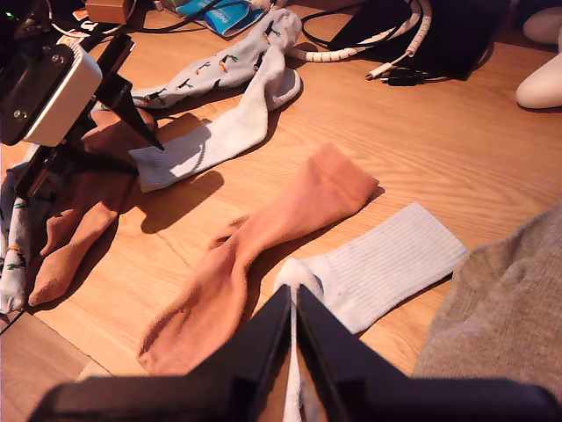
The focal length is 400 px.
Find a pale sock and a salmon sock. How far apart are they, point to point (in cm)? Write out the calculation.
Pale sock: at (234, 65), depth ≈ 48.0 cm
Salmon sock: at (330, 189), depth ≈ 36.1 cm
Gap across the image ≈ 18.7 cm
Depth gap = 48.0 - 36.1 = 11.9 cm
Total distance = sqrt(gap across the image^2 + depth gap^2) = sqrt(18.7^2 + 11.9^2) = 22.2 cm
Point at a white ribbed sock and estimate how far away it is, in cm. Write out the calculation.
Pixel: (217, 141)
Edges: (140, 186), (295, 71)
Apparent size = sqrt((295 - 140)^2 + (186 - 71)^2) = 193 px
Actual size ≈ 23.0 cm
Depth = focal length * actual size / apparent size = 400 * 23.0 / 193 = 47.7 cm
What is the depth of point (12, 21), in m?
0.28
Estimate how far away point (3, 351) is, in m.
1.17
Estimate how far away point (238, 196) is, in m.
0.40
